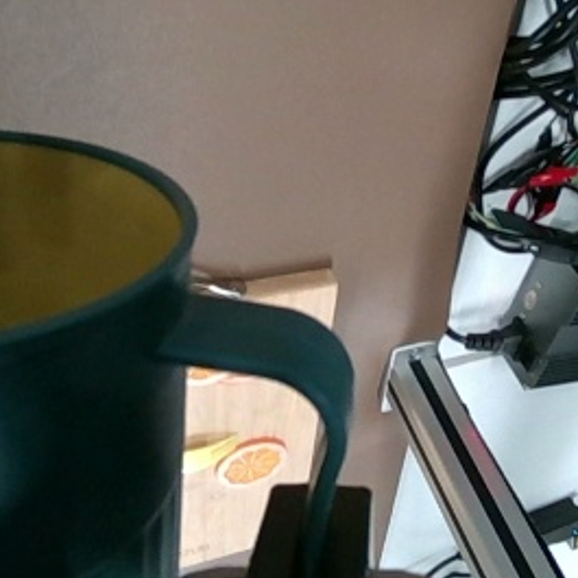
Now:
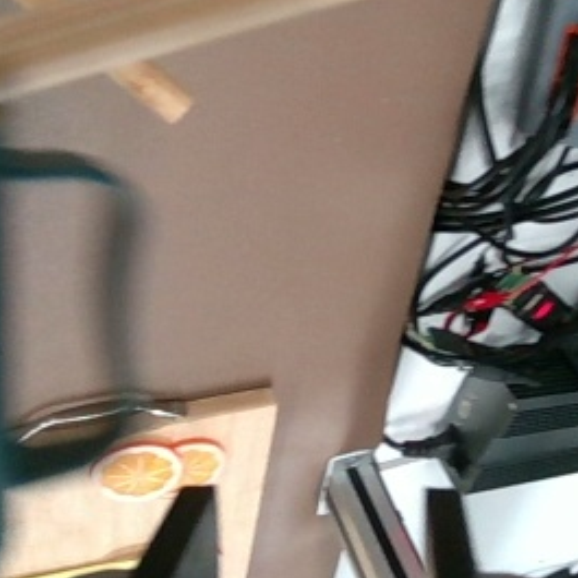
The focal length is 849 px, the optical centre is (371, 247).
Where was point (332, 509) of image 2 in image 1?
[397, 405]
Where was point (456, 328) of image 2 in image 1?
[522, 210]
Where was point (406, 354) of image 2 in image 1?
[470, 236]
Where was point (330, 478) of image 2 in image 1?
[393, 371]
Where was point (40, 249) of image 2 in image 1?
[92, 105]
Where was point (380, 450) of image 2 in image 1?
[444, 343]
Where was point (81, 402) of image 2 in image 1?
hidden
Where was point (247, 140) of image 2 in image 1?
out of view
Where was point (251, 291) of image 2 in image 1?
[309, 159]
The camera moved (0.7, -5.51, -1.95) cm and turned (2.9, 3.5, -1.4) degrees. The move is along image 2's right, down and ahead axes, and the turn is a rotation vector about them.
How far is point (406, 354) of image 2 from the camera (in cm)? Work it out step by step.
In image 1: (470, 236)
Lens distortion: small
Corrected for the turn = (470, 236) rotated by (-2.9, -3.5, 1.4) degrees = (417, 281)
Disparity in y = 281 - 354 = -73 px
Pixels from centre = 281 - 247 = 34 px
Depth = (focal length * move down - pixels from centre * move ahead) / disparity = (849 * (-5.51) - 34 * (-1.95)) / (-73) = (-4677.99 - (-66.3)) / (-73) = -4611.69 / (-73) = 63.2 cm
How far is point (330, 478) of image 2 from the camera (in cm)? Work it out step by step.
In image 1: (393, 371)
Lens distortion: small
Corrected for the turn = (393, 371) rotated by (-2.9, -3.5, 1.4) degrees = (337, 415)
Disparity in y = 415 - 478 = -63 px
Pixels from centre = 415 - 247 = 168 px
Depth = (focal length * move down - pixels from centre * move ahead) / disparity = (849 * (-5.51) - 168 * (-1.95)) / (-63) = (-4677.99 - (-327.6)) / (-63) = -4350.39 / (-63) = 69.1 cm
